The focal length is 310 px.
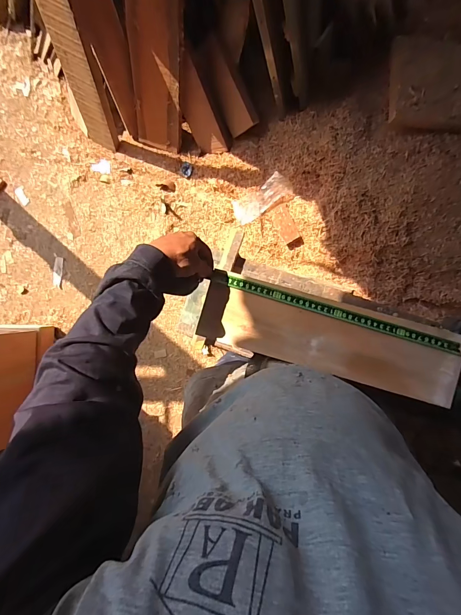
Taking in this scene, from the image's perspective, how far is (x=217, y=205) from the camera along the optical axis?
1.31 m

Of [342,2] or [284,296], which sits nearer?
[284,296]

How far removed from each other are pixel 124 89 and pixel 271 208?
699mm

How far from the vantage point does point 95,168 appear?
1398mm

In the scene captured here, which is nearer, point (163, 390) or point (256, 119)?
point (256, 119)

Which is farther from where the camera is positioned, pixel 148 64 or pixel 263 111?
pixel 263 111

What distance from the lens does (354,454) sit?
0.856ft

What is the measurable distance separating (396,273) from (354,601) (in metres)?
1.12

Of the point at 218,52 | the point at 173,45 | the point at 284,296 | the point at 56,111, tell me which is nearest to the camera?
the point at 284,296

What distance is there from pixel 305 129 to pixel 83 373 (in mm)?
1150

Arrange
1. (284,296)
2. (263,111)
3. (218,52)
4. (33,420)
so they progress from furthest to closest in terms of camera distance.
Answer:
1. (263,111)
2. (218,52)
3. (284,296)
4. (33,420)

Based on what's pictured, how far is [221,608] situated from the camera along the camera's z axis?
6.13 inches

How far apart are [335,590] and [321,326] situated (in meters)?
0.36

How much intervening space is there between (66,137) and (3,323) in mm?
885

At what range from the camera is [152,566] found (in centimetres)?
17.8

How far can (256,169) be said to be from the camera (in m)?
1.23

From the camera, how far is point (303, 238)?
3.822ft

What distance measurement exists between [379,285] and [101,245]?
1162 mm

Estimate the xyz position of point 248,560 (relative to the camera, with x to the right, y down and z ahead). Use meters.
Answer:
(0.010, 0.141, 0.176)

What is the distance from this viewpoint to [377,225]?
41.22 inches

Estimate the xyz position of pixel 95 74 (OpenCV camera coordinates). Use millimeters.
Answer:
(-451, -780, 1051)

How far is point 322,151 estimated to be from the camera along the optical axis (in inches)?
42.34

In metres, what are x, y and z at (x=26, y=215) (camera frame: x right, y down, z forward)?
(-0.932, -0.422, 1.437)
